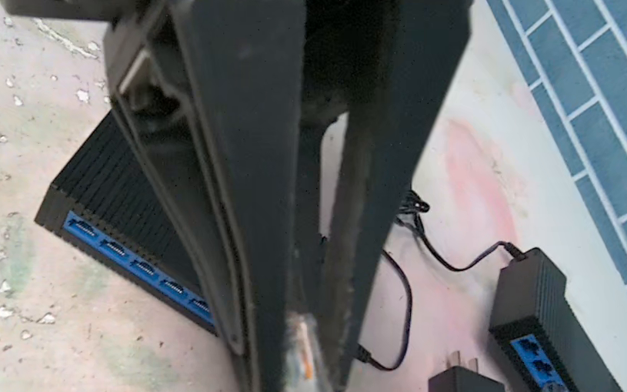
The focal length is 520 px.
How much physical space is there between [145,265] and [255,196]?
0.145 m

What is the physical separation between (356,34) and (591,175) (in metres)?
0.587

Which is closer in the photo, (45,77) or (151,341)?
(151,341)

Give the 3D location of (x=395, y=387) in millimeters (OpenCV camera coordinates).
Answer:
(44, 100, 285)

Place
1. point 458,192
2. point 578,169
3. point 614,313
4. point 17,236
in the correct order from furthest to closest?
point 578,169, point 614,313, point 458,192, point 17,236

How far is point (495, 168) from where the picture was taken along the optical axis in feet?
1.610

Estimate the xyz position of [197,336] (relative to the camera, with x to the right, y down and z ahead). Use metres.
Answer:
(-0.053, 0.061, 0.228)

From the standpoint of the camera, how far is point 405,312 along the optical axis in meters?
0.322

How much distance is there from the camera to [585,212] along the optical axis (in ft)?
1.852

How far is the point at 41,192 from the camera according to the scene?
0.218m

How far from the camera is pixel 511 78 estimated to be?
2.043 feet

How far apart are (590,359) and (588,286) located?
0.520ft

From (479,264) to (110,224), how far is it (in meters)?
0.287

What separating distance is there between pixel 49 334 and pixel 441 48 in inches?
6.79

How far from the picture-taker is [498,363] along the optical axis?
35.3 centimetres

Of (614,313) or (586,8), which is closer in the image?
(614,313)

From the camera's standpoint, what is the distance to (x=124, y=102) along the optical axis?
0.117 metres

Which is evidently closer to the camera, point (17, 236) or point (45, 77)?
point (17, 236)

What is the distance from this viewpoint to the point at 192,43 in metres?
0.076

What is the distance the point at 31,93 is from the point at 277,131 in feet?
0.664

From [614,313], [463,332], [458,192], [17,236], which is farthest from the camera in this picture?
[614,313]

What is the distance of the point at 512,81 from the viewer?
62.3 cm

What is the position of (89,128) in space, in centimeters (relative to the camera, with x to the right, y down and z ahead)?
(-11.1, -3.0, 24.9)
